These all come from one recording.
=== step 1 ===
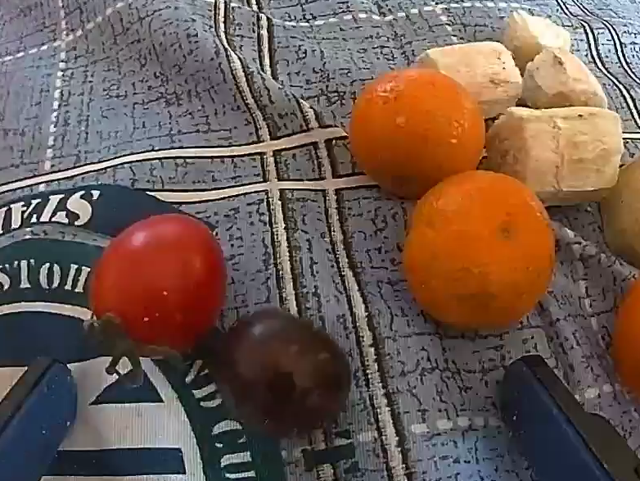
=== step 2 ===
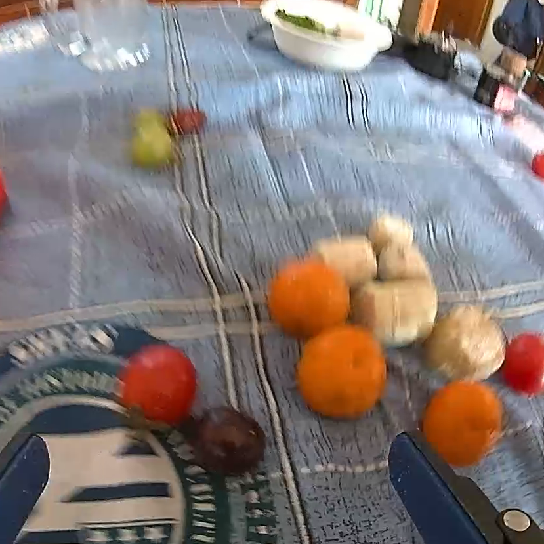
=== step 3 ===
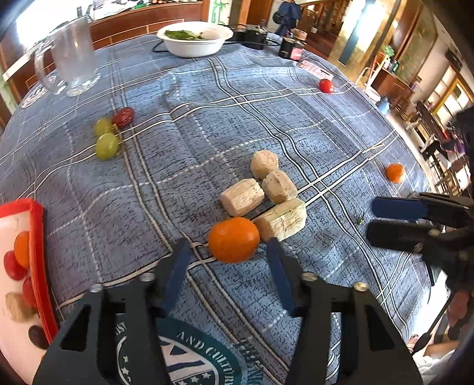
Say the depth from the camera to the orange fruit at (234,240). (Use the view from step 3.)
Its depth is about 4.4 in.
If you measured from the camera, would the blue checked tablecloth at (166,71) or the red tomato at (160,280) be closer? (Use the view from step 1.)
the red tomato
